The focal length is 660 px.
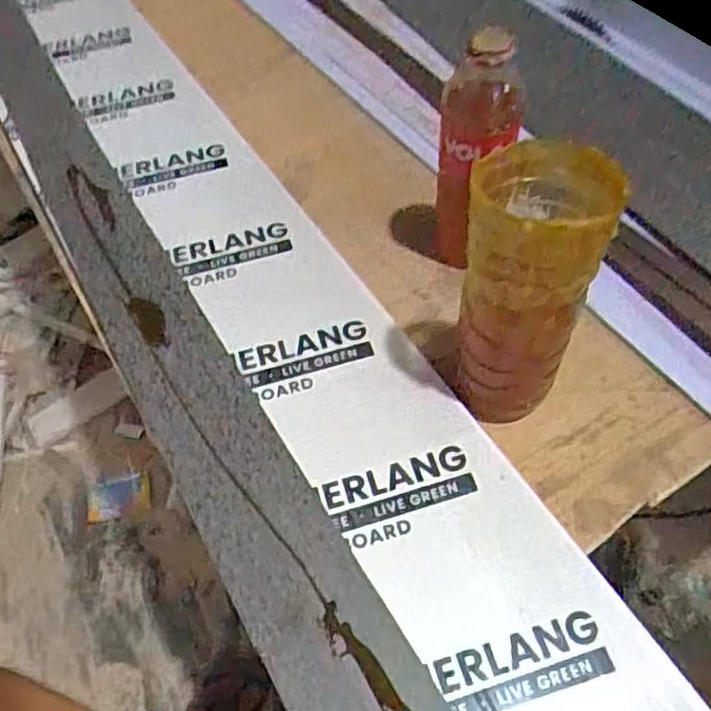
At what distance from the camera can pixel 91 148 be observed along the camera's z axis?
0.737m

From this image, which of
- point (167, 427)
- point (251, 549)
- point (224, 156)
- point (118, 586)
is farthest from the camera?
point (118, 586)

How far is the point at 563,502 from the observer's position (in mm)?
510

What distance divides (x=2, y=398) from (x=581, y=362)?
4.414 feet

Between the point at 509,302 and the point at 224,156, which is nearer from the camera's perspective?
the point at 509,302

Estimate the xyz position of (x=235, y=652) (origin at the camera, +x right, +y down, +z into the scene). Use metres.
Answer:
(-0.217, 0.538, 1.188)

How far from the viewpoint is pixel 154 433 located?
525mm

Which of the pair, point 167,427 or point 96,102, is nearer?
point 167,427

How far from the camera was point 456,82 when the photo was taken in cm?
52.2

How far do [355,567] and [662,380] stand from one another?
1.037 ft

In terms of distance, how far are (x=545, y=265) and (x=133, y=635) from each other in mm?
1139

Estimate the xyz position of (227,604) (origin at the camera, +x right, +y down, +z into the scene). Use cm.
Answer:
(-23.7, 46.0, 121.2)

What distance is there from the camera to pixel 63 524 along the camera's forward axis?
1.362m

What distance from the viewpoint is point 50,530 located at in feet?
4.435

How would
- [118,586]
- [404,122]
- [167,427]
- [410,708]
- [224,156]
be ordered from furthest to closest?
[118,586] > [404,122] > [224,156] > [167,427] > [410,708]

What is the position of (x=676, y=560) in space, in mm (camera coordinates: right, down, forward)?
(596, 381, 1218)

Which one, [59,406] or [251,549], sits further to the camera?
[59,406]

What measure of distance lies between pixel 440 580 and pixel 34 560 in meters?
1.146

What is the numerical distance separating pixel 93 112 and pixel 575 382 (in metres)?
0.602

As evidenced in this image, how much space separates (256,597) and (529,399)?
26.1 cm

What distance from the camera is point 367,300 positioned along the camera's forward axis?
604 mm

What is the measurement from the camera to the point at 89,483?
4.574 feet

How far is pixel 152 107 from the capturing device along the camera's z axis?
0.750 m
